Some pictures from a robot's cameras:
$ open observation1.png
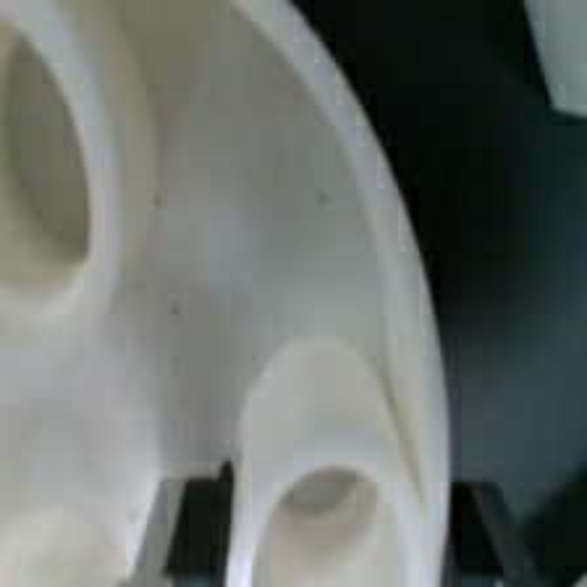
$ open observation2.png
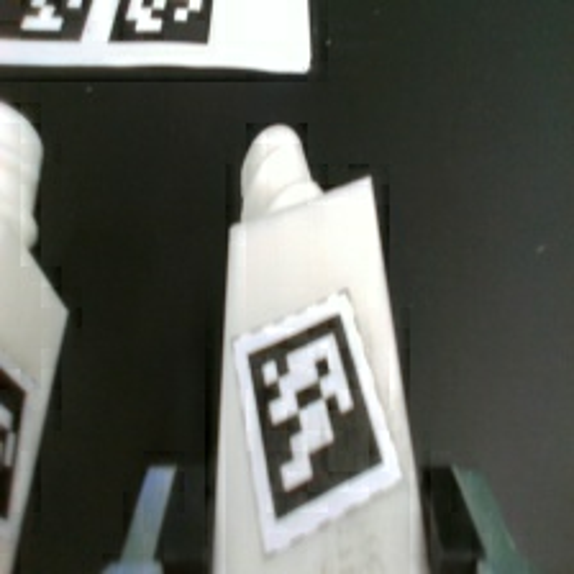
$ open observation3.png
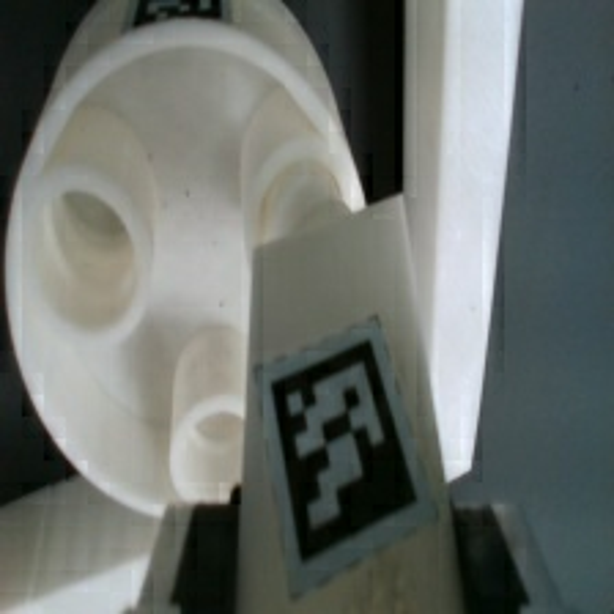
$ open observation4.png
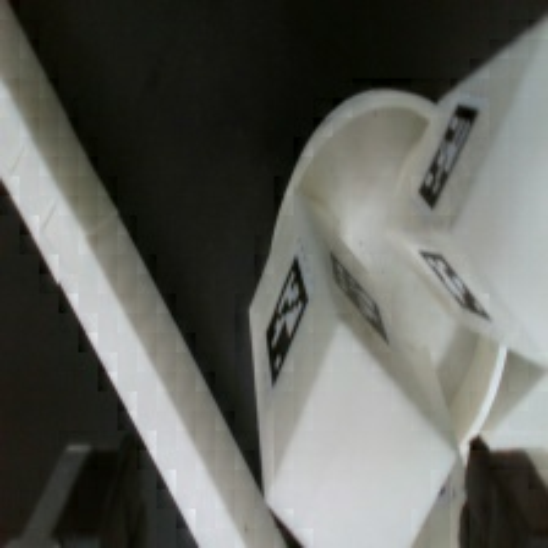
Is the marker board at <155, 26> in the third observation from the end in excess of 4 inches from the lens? Yes
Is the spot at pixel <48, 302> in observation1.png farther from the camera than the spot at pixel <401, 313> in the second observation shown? No
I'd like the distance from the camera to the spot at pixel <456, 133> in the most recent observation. ~4.8 inches
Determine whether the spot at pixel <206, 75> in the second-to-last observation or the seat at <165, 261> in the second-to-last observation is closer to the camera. The spot at pixel <206, 75> in the second-to-last observation
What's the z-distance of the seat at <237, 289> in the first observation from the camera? ~3.1 inches
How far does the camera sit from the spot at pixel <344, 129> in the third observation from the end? ~6.9 inches
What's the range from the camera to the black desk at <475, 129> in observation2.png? ~7.0 inches
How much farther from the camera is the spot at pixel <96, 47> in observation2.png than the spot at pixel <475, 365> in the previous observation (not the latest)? 1.3 inches
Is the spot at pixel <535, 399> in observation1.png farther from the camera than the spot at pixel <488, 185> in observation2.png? No
